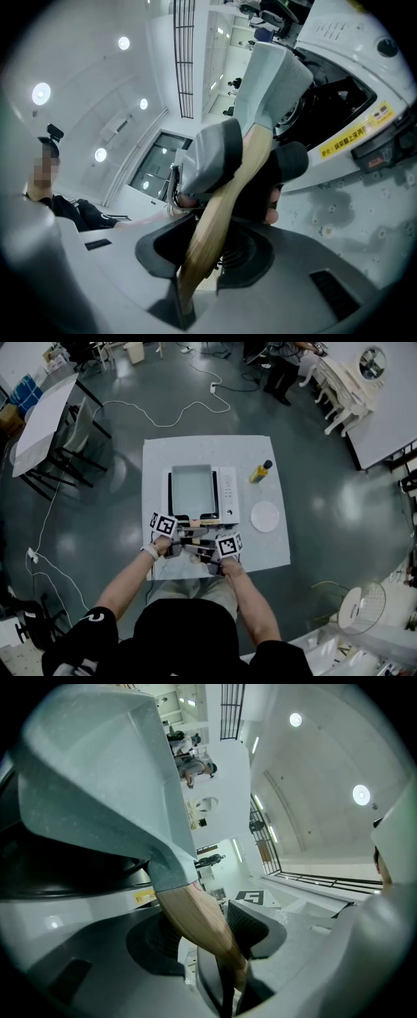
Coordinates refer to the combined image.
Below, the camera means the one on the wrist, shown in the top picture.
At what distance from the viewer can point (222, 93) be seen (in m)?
7.292

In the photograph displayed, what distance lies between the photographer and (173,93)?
454.9 centimetres

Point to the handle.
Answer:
(222,203)

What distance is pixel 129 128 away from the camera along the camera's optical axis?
159.54 inches

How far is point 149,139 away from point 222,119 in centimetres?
485.7

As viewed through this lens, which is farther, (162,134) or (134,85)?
(162,134)

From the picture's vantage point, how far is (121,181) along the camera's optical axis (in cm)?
366.8

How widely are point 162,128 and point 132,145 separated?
1.974 m

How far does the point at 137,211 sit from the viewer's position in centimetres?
354.7

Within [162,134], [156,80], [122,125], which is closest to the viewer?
[122,125]

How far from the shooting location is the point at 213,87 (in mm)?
5346

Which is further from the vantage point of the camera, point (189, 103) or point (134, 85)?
point (189, 103)

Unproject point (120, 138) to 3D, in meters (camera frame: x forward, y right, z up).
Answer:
(3.637, -4.098, 1.284)

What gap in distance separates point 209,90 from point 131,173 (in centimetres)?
616.0

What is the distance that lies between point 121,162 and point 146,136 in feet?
6.211

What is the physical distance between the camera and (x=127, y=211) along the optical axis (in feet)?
11.339

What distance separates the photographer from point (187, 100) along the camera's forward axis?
4.823 metres

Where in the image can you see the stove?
(352, 97)

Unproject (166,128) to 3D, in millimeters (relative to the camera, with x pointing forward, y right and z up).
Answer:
(5459, -2468, 2187)

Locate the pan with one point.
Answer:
[267,84]
